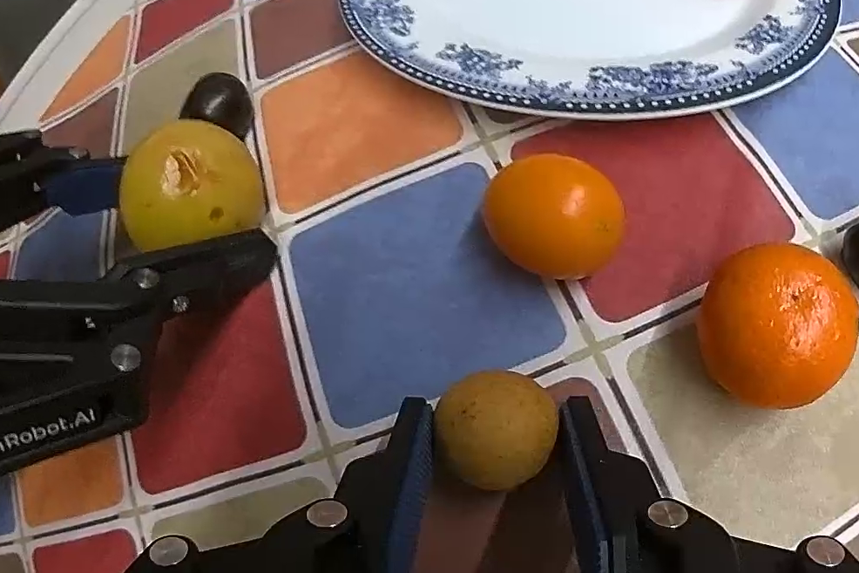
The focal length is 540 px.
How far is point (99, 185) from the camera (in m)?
0.14
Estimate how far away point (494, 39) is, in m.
0.19
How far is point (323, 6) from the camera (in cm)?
22.0
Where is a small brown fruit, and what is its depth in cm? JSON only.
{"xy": [498, 429], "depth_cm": 10.6}
